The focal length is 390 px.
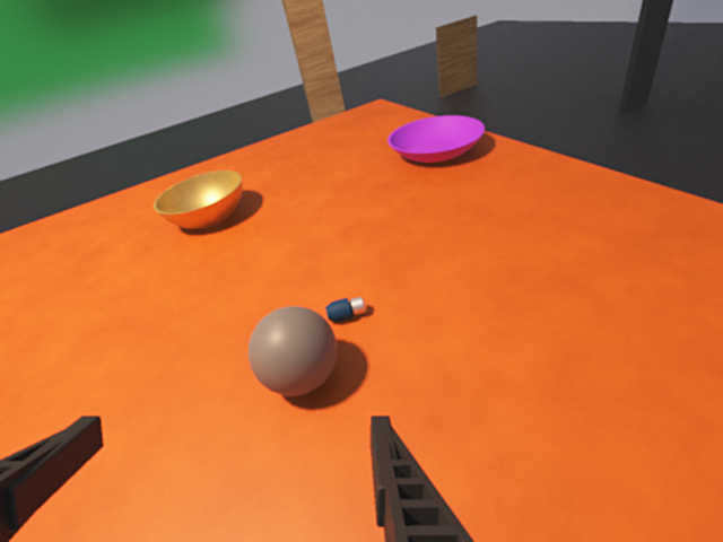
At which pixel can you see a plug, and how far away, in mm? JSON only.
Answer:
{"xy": [345, 308], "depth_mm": 348}

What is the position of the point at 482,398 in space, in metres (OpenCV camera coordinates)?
(0.085, 0.089, 0.276)

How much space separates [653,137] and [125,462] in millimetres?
2605

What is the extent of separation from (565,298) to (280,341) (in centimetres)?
23.8

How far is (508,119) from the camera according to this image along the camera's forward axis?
2.61 meters

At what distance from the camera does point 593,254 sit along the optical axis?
1.209 feet

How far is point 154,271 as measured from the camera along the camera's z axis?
488 mm

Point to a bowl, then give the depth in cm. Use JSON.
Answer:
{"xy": [199, 197], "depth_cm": 59.7}

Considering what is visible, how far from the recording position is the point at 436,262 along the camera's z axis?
401 mm

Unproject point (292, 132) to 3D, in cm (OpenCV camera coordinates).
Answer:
(-14.4, -28.7, 81.6)

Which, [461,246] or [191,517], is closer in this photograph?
[191,517]

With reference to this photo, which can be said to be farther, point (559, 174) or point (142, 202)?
point (142, 202)

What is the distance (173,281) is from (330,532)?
0.34m

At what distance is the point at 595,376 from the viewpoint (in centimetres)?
27.3

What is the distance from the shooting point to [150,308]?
0.43 m

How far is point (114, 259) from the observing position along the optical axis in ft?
1.74

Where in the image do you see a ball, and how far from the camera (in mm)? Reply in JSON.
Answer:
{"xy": [293, 350], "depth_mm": 266}

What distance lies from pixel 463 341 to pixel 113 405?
29.8 centimetres

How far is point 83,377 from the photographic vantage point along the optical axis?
365 millimetres

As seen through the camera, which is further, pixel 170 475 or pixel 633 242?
pixel 633 242
